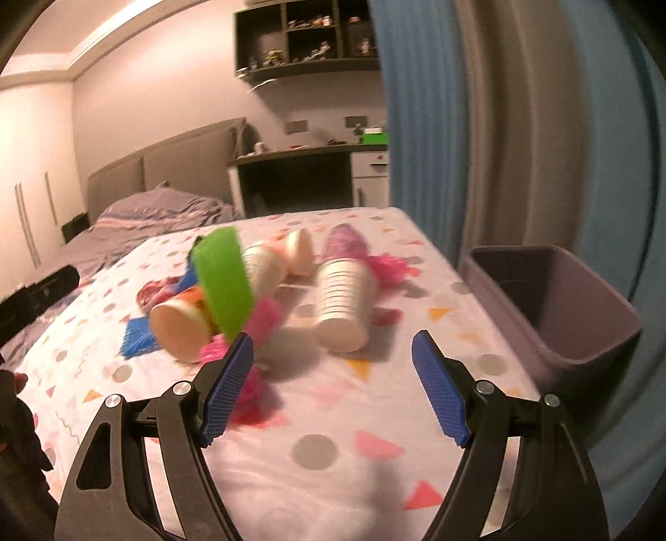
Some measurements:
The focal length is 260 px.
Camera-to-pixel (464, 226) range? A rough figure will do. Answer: 57 cm.
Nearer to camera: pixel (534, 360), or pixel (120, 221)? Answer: Pixel (534, 360).
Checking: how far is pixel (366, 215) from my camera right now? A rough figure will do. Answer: 63 cm.
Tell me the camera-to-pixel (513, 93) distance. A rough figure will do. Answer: 30 cm.
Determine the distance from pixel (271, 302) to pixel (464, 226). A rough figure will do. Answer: 54 cm.
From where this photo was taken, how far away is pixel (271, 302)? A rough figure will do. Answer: 22 cm.
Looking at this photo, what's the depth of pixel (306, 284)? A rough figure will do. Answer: 37 cm.
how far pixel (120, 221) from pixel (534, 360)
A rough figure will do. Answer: 211 cm.
